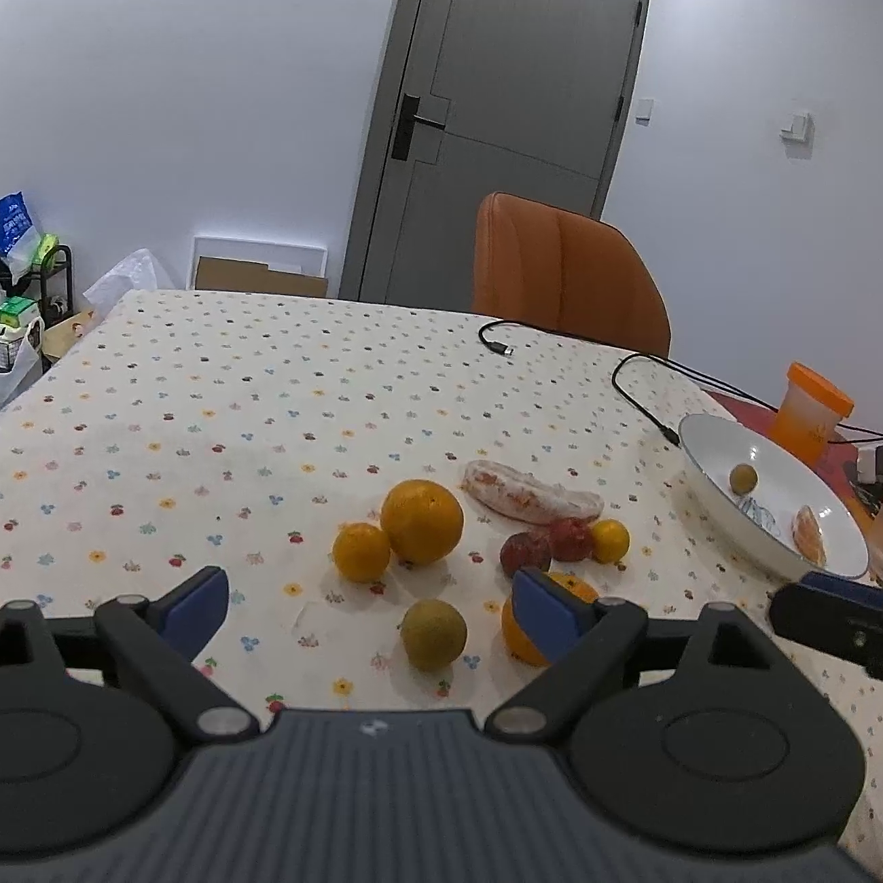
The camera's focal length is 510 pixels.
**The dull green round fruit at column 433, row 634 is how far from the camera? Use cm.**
18.1

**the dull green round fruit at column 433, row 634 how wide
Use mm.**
27

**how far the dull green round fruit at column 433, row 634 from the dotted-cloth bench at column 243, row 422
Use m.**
0.188

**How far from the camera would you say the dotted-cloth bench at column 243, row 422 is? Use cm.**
31.0

